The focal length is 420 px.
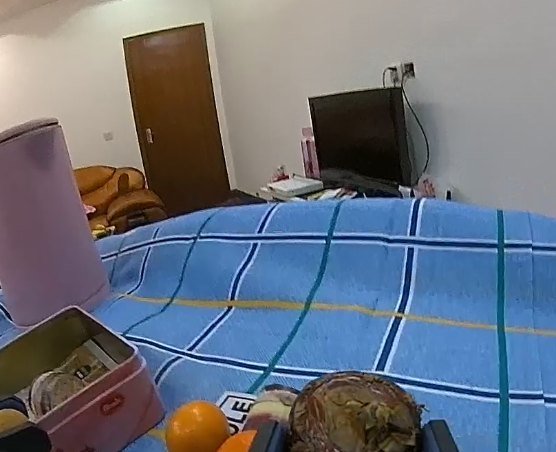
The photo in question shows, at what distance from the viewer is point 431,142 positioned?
1.734 meters

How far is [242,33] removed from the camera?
11.374 feet

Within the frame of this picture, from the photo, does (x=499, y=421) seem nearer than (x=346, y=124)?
Yes

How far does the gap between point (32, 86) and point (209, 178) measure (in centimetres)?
225.9

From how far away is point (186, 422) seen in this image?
0.644ft

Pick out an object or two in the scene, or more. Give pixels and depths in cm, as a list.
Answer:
- dark brown wrinkled fruit (354, 435): 9.7 cm
- blue checked cloth (550, 331): 24.6 cm

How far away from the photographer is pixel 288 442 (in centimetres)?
10.5

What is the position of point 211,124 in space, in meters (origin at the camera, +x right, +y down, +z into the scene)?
(-0.736, -1.115, 4.498)

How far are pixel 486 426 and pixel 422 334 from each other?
9.7 centimetres

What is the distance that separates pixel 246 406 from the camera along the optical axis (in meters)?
0.239

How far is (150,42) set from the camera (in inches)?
161.26

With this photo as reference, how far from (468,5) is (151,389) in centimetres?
165.0

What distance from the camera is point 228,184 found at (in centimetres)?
468.3

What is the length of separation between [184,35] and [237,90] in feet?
3.520

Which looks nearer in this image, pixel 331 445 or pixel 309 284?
pixel 331 445

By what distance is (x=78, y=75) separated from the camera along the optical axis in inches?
151.99

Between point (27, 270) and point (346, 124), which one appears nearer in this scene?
point (27, 270)

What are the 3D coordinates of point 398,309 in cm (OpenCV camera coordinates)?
(9.3, 6.3, 31.2)
